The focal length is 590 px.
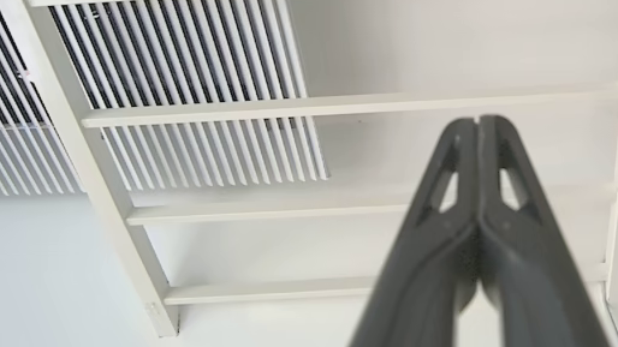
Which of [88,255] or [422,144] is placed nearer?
[422,144]

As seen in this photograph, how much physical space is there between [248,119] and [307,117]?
0.325 feet

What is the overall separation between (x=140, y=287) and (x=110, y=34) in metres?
0.49

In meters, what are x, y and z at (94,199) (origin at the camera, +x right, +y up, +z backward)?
(-0.338, -0.037, -1.087)

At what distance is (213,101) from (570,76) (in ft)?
2.07

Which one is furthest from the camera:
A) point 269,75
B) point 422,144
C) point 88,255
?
point 88,255

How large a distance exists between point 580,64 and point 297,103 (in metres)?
0.53

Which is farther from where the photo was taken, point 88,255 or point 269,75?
point 88,255

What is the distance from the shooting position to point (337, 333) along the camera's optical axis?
3.911ft

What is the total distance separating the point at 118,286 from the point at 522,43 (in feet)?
3.07

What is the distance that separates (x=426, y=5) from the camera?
1.00 m

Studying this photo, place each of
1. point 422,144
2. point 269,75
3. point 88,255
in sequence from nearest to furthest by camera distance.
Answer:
point 269,75
point 422,144
point 88,255

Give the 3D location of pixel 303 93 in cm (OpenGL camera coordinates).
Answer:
(-0.7, 12.5, -94.1)

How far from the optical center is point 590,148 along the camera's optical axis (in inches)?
42.39

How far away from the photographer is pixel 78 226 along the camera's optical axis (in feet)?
4.58

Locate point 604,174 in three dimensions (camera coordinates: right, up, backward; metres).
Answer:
(0.580, -0.012, -1.092)

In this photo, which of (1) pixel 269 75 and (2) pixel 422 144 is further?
(2) pixel 422 144

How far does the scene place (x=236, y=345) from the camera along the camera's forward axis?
4.112 feet

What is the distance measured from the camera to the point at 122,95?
101.4 cm

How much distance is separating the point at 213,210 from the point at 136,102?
22.8cm

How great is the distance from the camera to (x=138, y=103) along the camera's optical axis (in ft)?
3.34

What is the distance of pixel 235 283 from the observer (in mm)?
1247

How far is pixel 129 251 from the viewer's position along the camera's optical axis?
1.16 metres
